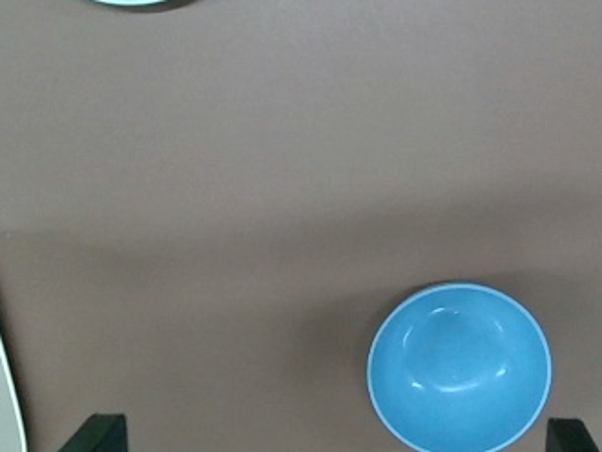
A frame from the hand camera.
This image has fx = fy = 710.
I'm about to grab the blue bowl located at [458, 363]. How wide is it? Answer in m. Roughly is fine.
0.13
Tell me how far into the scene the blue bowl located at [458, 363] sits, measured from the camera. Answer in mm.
560
